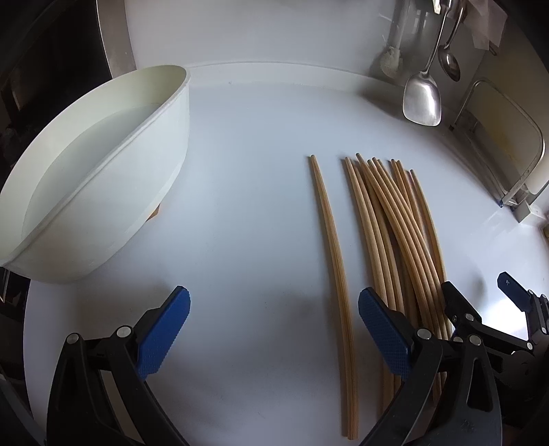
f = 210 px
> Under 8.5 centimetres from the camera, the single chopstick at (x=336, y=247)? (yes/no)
no
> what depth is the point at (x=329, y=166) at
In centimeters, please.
~19.6 centimetres
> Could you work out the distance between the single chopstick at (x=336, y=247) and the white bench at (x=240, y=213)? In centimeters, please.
~7.7 centimetres
